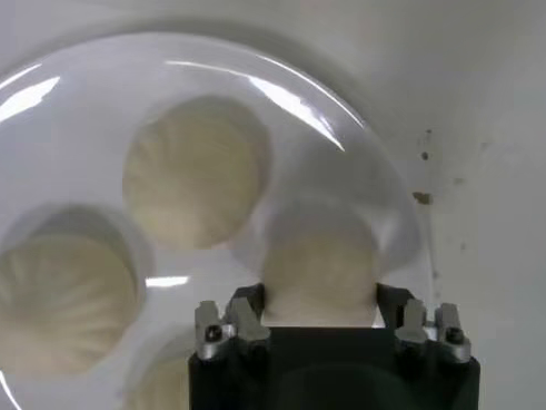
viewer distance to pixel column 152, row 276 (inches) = 10.2
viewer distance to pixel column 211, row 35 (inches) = 9.4
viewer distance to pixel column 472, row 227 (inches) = 9.9
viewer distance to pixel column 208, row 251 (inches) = 10.2
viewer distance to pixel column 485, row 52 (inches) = 9.9
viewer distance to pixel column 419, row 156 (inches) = 9.8
